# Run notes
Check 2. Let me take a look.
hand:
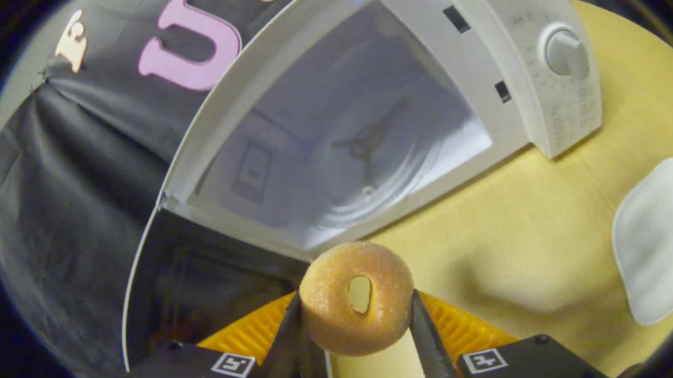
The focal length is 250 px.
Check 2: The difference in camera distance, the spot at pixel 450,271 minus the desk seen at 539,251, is 6.3 cm.
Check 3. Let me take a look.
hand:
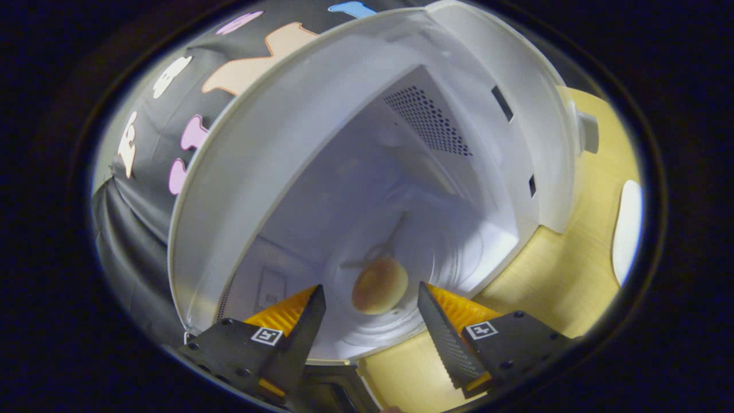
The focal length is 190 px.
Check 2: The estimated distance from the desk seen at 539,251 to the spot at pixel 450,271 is 9.6 cm.
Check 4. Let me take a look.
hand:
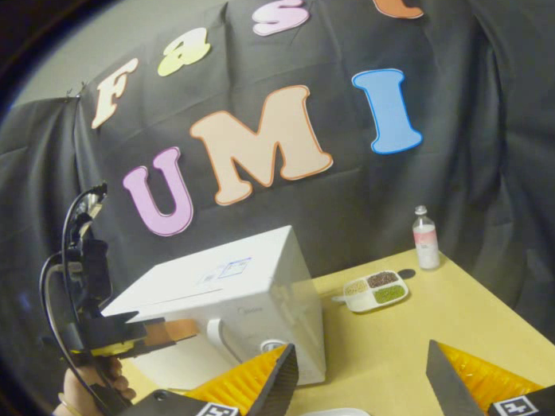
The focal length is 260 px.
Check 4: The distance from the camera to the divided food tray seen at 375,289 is 55.6 cm.
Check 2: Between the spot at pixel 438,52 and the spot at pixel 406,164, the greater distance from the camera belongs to the spot at pixel 406,164.
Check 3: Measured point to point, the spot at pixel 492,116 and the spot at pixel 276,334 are 16.4 cm apart.
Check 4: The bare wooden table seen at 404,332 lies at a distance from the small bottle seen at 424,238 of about 26.9 cm.
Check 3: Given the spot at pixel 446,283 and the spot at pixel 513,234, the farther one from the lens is the spot at pixel 446,283.
